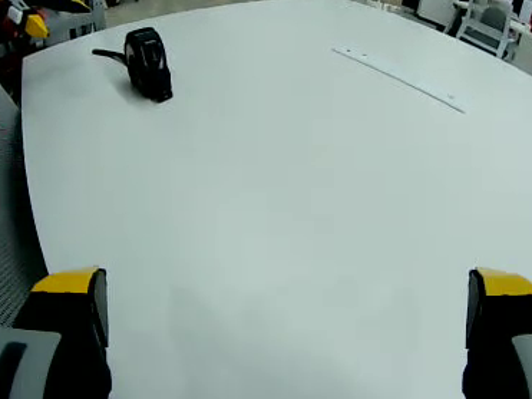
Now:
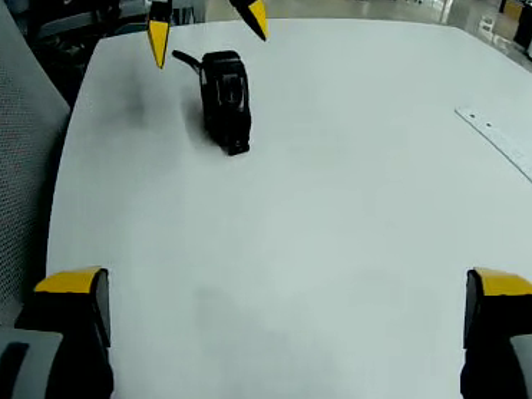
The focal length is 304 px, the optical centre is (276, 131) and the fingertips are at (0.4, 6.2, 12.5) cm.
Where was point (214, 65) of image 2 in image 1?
[136, 38]
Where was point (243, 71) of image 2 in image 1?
[159, 38]
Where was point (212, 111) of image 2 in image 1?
[141, 74]
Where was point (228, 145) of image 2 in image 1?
[156, 97]
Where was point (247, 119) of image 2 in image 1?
[167, 74]
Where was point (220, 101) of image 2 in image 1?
[146, 62]
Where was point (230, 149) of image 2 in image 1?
[157, 99]
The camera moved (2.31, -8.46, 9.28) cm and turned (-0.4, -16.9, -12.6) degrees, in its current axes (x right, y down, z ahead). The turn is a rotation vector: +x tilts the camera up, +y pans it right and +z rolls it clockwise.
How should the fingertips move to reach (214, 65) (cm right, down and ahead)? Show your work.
Same point in image 1: (136, 38)
Lens distortion: too large to triangulate
Depth ≈ 31.4 cm
Right of the camera ≈ -6.6 cm
Down from the camera ≈ -7.0 cm
From the fingertips = (right, down, depth) − fingertips = (-6.6, -7.0, 31.4) − (0.4, 6.2, 12.5) = (-7.0, -13.2, 18.9) cm
Is that point where the fingertips would close? no
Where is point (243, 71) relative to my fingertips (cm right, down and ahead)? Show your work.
Same point in image 1: (159, 38)
Lens distortion: too large to triangulate
Depth ≈ 31.7 cm
Right of the camera ≈ -3.5 cm
Down from the camera ≈ -6.4 cm
From the fingertips = (right, down, depth) − fingertips = (-3.5, -6.4, 31.7) − (0.4, 6.2, 12.5) = (-3.9, -12.6, 19.2) cm
Is that point where the fingertips would close? no
